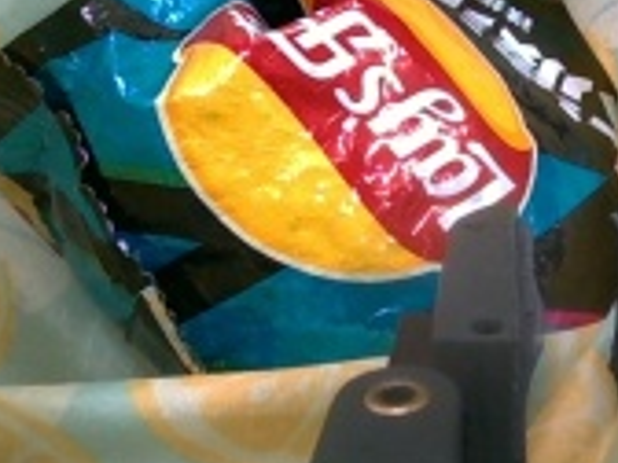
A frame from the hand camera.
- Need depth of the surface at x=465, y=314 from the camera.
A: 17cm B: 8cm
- B
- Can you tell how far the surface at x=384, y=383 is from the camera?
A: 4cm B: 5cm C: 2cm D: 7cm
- D
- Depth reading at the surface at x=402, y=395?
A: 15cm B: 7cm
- B
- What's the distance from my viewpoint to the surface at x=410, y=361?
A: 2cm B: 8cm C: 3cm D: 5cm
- B
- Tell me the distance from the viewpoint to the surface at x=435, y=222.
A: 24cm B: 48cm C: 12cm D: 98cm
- C
